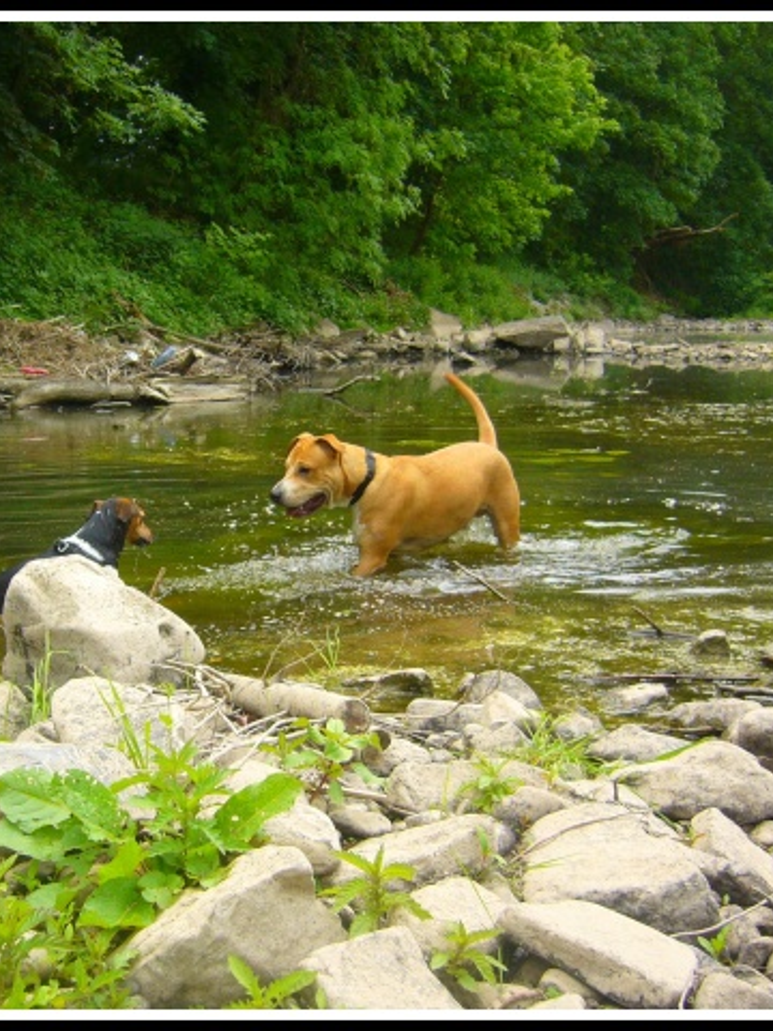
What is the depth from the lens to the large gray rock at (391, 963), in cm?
249.4
